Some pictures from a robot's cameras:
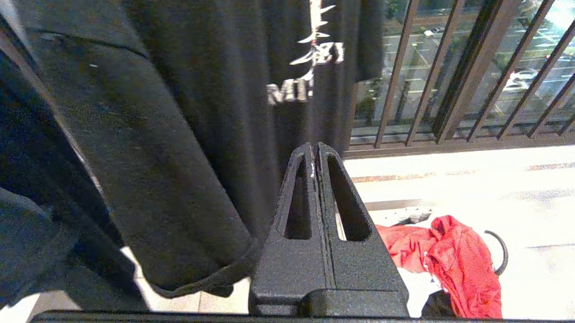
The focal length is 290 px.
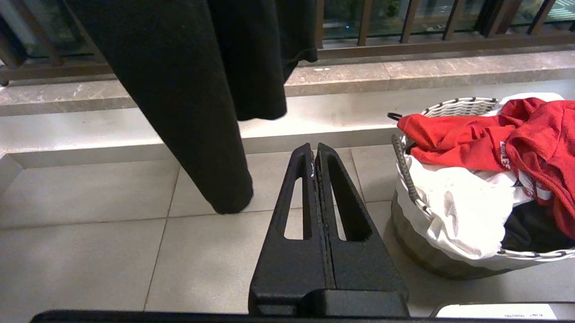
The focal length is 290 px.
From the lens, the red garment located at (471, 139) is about 542 mm away.
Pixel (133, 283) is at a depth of 742 mm.
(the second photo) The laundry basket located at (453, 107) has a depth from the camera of 659 mm.
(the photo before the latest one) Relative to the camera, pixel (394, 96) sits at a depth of 1037 mm.
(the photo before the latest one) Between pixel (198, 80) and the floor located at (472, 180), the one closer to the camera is pixel (198, 80).
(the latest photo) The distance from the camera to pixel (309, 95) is 860 mm.
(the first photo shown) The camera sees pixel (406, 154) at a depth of 1190 mm.
